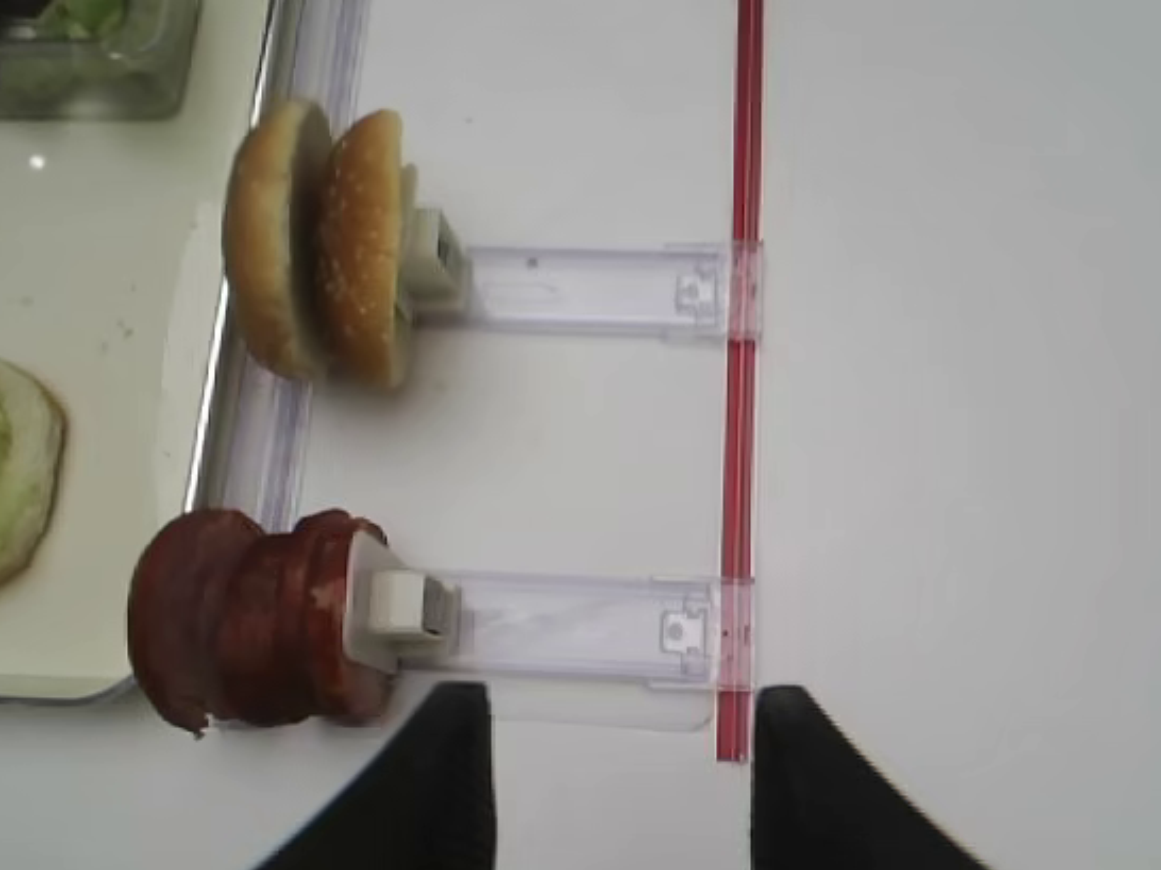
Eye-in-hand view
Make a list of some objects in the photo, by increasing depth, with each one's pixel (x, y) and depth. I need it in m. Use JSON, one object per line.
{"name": "clear plastic rail", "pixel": [660, 634], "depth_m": 0.350}
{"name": "clear plastic rail", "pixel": [696, 292], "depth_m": 0.386}

